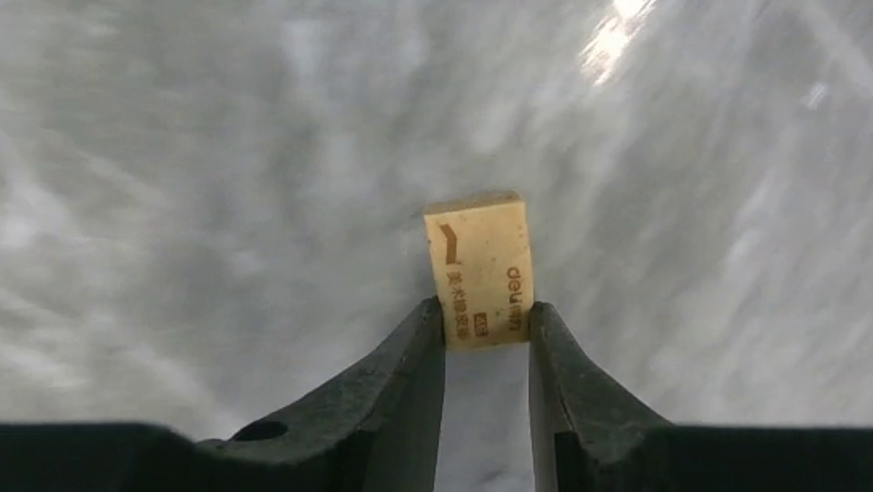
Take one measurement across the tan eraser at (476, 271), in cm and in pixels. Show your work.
True size: about 2.1 cm
Endpoints: (434, 278), (531, 264)
Size in pixels = sqrt((531 - 434)^2 + (278 - 264)^2) = 98 px
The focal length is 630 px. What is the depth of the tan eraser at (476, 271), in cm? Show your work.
Depth = focal length * true size / size in pixels = 630 * 2.1 / 98 = 13.5 cm
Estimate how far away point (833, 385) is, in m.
0.168
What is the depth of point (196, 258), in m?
0.150
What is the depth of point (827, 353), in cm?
16.5
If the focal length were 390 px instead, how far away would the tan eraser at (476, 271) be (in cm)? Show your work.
Depth = focal length * true size / size in pixels = 390 * 2.1 / 98 = 8.4 cm
